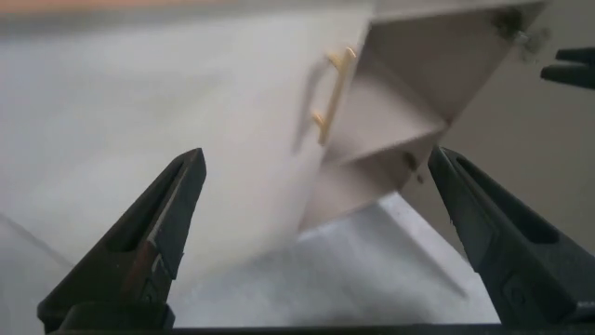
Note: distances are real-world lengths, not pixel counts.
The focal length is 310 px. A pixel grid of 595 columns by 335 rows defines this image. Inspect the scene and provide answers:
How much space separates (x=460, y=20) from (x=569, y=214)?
17.05 inches

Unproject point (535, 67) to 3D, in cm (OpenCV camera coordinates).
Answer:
(41.3, -18.1, 51.6)

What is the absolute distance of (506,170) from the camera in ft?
2.083

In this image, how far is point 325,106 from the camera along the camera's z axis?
1.342ft

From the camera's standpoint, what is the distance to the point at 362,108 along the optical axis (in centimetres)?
68.1

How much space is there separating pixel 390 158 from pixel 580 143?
0.462 m

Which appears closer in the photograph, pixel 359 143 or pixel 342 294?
pixel 359 143

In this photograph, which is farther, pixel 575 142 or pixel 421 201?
pixel 421 201

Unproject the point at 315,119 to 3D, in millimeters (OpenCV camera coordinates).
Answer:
(26, -73, 420)

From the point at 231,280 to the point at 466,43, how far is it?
2.593 feet

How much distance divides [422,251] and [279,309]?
0.509 m

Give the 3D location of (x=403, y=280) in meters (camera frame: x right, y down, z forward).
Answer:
(0.326, 0.333, 0.928)

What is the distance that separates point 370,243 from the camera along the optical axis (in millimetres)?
965

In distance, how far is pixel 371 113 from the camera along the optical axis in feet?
2.224

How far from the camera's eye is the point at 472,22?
59.2 cm

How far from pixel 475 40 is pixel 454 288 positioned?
0.737 m

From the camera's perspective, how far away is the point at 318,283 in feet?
2.831

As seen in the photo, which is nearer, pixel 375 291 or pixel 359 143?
pixel 359 143

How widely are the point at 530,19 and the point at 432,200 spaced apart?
0.479 meters

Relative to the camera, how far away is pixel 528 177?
0.603 meters

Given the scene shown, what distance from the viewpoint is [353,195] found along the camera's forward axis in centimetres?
87.6
